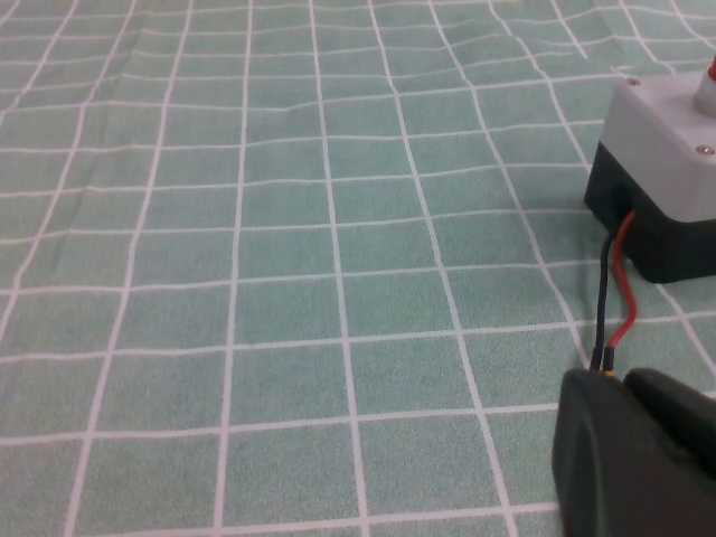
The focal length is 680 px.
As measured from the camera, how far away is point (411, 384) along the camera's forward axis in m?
0.27

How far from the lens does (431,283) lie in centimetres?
30.7

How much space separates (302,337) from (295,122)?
17.7cm

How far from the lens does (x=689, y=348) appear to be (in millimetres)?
277

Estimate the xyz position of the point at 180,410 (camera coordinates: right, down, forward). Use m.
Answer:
(-0.065, 0.051, 0.259)

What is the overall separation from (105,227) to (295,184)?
0.10 meters

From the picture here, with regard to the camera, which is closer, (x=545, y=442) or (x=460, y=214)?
(x=545, y=442)

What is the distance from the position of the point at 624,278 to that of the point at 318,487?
0.17m

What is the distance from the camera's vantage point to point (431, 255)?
0.32 meters

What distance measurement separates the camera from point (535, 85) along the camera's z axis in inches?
17.27

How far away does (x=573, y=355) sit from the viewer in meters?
0.28

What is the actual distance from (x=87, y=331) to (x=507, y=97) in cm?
28.7

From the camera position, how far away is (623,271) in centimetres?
30.9

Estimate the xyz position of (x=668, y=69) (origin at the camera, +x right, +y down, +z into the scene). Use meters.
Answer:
(0.214, -0.140, 0.461)

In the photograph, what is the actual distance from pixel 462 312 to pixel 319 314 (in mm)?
62

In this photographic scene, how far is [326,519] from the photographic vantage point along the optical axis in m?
0.23

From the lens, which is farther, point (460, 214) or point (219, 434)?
point (460, 214)

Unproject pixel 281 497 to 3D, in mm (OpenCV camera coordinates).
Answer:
(-24, 75, 232)

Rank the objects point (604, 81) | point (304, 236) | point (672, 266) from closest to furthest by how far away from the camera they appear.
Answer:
1. point (672, 266)
2. point (304, 236)
3. point (604, 81)

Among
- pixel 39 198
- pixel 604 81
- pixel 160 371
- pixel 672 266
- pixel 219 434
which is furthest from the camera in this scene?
pixel 604 81

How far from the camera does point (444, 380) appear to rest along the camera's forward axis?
26.7cm

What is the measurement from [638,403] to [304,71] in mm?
404

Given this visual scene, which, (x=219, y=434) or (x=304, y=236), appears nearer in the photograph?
(x=219, y=434)
